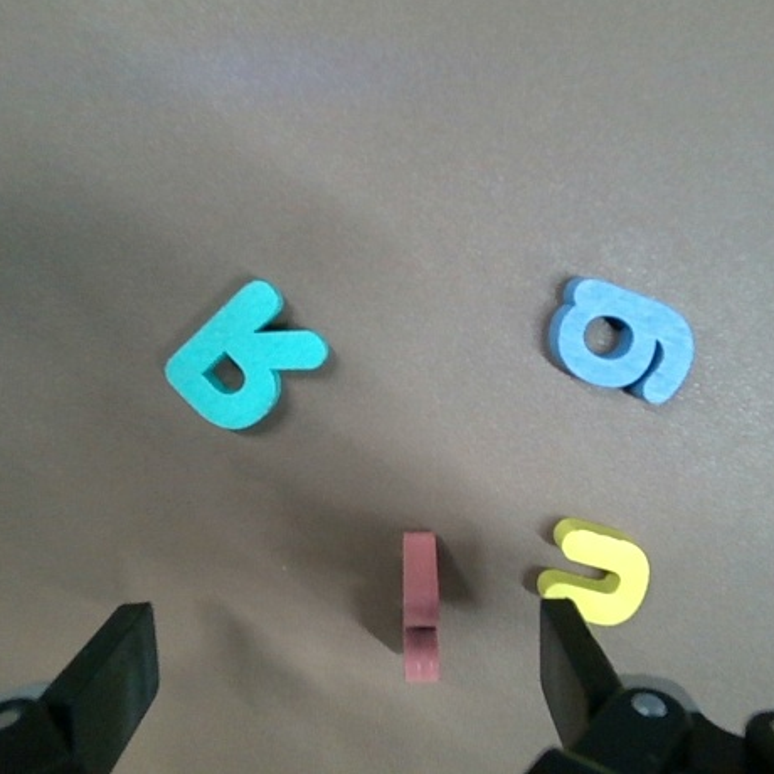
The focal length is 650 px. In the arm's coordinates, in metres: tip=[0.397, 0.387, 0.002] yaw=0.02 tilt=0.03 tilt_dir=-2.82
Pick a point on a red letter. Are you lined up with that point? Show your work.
Red letter: at (423, 606)
Spot straight below the gripper: (351, 597)
Offset right in the image: about 0.018 m
Offset up in the image: about 0.008 m
Image right, in the arm's axes = (cos(yaw), sin(yaw)) = (cos(0.02), sin(0.02)) = (1.000, 0.020)
Image up, in the arm's axes = (-sin(yaw), cos(yaw)) = (-0.020, 1.000)
Move = offset right * image right + offset up * image up = 0.018 * (1.000, 0.020) + 0.008 * (-0.020, 1.000) = (0.018, 0.008) m
Goal = tip + move = (0.397, 0.387) + (0.018, 0.008) = (0.415, 0.395) m
Distance to move = sqrt(0.018^2 + 0.008^2) = 0.01970 m
Lined up (within 0.02 m)? 0.01970 < 0.02, so yes
